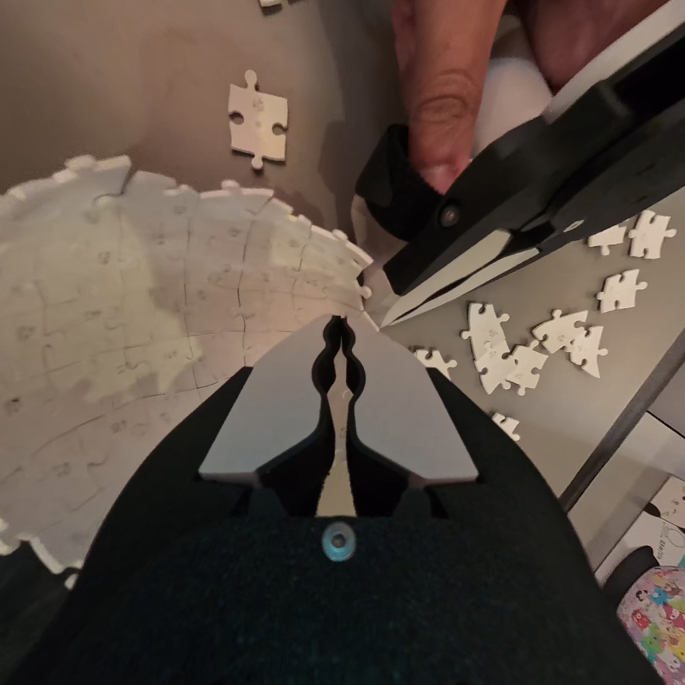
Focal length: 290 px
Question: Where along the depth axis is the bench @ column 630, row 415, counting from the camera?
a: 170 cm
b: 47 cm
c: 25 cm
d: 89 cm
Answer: c

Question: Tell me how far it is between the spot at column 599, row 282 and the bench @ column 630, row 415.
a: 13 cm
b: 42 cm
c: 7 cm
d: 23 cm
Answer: a

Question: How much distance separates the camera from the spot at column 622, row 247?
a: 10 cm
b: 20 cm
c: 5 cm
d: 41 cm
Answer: b

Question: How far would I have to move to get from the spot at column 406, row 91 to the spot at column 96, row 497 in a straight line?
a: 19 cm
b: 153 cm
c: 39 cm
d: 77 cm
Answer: a

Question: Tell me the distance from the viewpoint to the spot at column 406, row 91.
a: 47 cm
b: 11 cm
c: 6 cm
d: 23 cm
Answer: b

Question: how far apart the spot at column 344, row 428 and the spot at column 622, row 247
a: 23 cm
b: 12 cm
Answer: a

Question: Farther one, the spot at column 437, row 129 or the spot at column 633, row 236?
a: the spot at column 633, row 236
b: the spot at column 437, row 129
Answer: a

